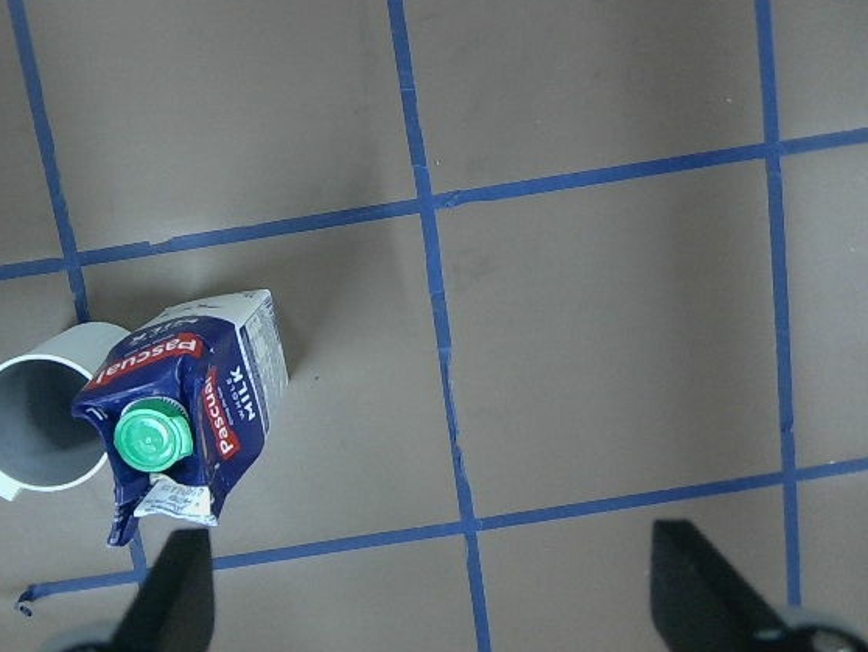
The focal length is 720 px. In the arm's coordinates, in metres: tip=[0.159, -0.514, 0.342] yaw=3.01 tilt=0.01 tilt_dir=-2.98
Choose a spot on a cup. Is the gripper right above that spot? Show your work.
Cup: pixel (36, 448)
Spot straight below the gripper: (387, 308)
Offset right in the image ≈ -0.225 m
Offset up in the image ≈ -0.076 m
Image right, in the arm's axes = (cos(yaw), sin(yaw)) = (cos(3.01), sin(3.01)) = (-0.991, 0.131)
Image up, in the arm's axes = (-sin(yaw), cos(yaw)) = (-0.131, -0.991)
Move = offset right × image right + offset up × image up = -0.225 × (-0.991, 0.131) + (-0.076) × (-0.131, -0.991) = (0.233, 0.046) m
Target = tip + move = (0.159, -0.514) + (0.233, 0.046) = (0.392, -0.468) m
Distance to move = √(0.233² + 0.046²) = 0.237 m
Lined up (within 0.02 m)? 0.237 ≥ 0.02, so no
